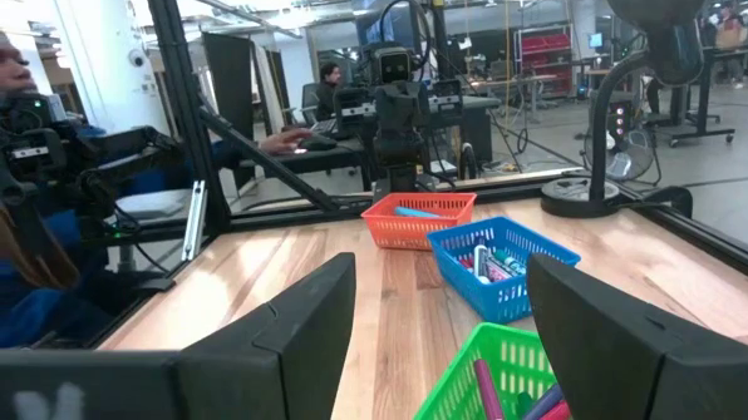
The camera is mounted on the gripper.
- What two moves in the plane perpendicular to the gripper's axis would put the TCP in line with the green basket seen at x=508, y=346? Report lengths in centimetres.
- Right by 6.6 centimetres, then down by 15.6 centimetres
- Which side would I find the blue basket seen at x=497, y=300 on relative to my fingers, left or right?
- Right
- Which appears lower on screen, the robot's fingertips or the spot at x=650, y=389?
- The spot at x=650, y=389
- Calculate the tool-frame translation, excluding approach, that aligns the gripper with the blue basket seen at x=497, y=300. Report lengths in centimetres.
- Right by 7.7 centimetres, then down by 17.5 centimetres
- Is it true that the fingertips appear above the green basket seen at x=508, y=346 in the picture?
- Yes
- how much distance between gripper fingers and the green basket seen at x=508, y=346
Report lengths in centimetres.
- Around 22.5 centimetres
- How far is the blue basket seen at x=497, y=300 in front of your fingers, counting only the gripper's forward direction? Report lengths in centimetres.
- Around 23.5 centimetres
